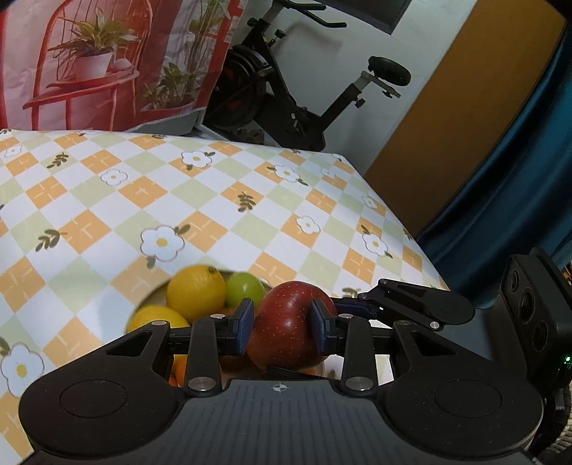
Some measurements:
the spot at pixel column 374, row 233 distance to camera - 51.0 centimeters.
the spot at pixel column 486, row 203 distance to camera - 67.5 centimeters.
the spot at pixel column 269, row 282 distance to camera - 33.6 centimeters.
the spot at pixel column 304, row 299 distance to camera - 15.5 centimeters.
